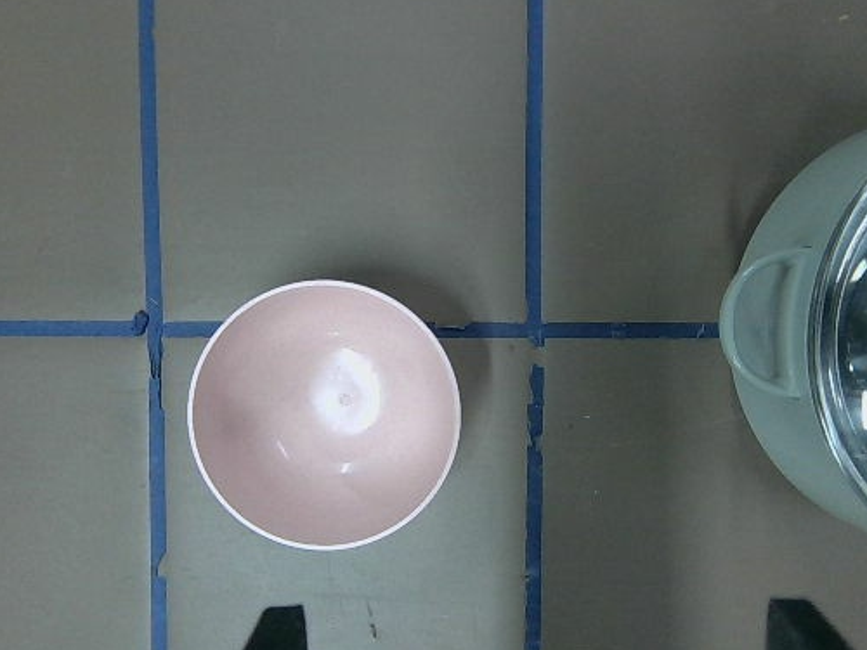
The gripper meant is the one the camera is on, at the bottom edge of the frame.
How far should the end effector advance along its axis to be level with the pot located at [777, 373]? No need to be exact. 25 centimetres
Relative to my gripper, is the pot located at [777, 373] on the left or the right? right
